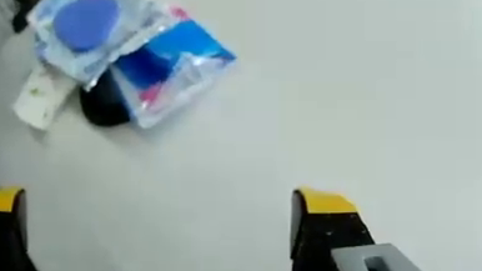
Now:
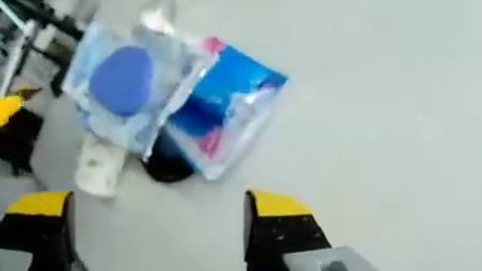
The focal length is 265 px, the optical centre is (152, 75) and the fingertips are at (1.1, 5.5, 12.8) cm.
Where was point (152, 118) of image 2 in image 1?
[104, 55]
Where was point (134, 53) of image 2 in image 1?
[104, 0]
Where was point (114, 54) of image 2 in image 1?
out of view
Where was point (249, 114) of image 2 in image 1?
[193, 76]
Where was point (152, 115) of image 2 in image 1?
[105, 53]
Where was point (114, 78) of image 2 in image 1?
[79, 17]
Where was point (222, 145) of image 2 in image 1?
[161, 99]
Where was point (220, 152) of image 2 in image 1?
[157, 105]
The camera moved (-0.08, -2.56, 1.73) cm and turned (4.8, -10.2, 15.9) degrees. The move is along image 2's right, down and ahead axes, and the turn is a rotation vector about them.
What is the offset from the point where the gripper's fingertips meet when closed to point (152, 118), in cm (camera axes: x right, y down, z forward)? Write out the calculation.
Same point in image 1: (104, 55)
Lens distortion: small
Without the rotation = (104, 55) rotated by (-4.8, 10.2, -15.9) degrees = (151, 84)
Shift in y = 84 − 118 = -34 px
Pixels from centre = 84 − 75 = 9 px
Depth = (focal length × move down − pixels from centre × move ahead) ÷ shift = (265 × (-2.56) − 9 × 1.73) ÷ (-34) = (-678.4 − 15.57) ÷ (-34) = -693.97 ÷ (-34) = 20.4 cm
Right of the camera = (x − centre x) × depth ÷ focal length = (152 − 152) × 20.4 ÷ 265 = 0.0 cm
Down from the camera = (y − centre y) × depth ÷ focal length = (118 − 75) × 20.4 ÷ 265 = 3.3 cm
Offset = (right, down, depth) − fingertips = (0.0, 3.3, 20.4) − (1.1, 5.5, 12.8) = (-1.1, -2.2, 7.6) cm
Is that point where the fingertips would close? no
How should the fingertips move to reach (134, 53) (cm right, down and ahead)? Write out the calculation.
Same point in image 1: (104, 0)
Lens distortion: too large to triangulate
Estimated depth ≈ 27.6 cm
Right of the camera = (x − centre x) × depth ÷ focal length = (134 − 152) × 27.6 ÷ 265 = -1.9 cm
Down from the camera = (y − centre y) × depth ÷ focal length = (53 − 75) × 27.6 ÷ 265 = -2.3 cm
Offset = (right, down, depth) − fingertips = (-1.9, -2.3, 27.6) − (1.1, 5.5, 12.8) = (-3.0, -7.8, 14.8) cm
Is that point where the fingertips would close? no
